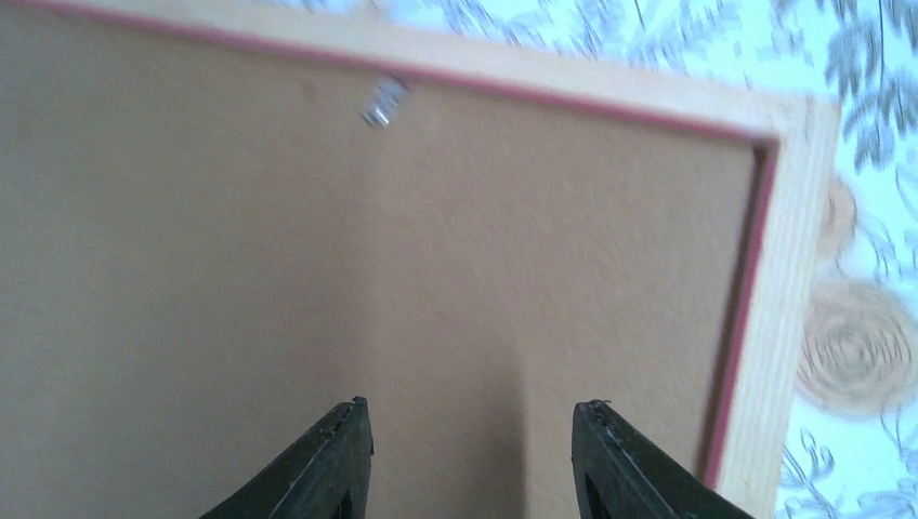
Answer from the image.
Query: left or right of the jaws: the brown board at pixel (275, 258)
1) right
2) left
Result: 2
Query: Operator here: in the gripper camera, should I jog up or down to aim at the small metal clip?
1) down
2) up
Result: 2
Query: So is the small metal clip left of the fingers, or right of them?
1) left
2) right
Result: 1
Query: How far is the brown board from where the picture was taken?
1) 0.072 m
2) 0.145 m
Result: 2
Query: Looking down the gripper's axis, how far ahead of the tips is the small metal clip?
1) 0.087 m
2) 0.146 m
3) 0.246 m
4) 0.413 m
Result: 1
